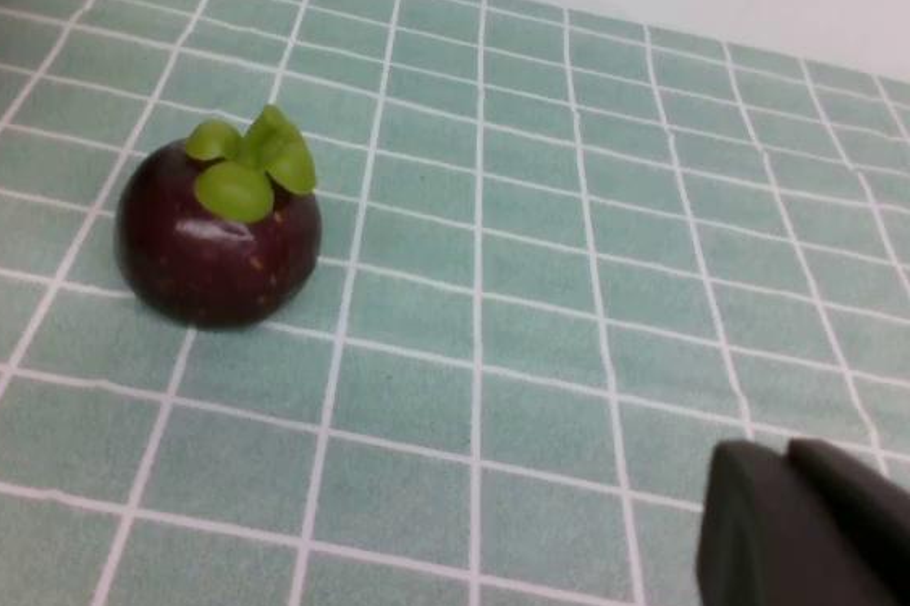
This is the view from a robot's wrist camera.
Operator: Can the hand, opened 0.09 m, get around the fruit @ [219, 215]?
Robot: yes
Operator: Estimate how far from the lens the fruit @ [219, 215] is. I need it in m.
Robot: 0.291
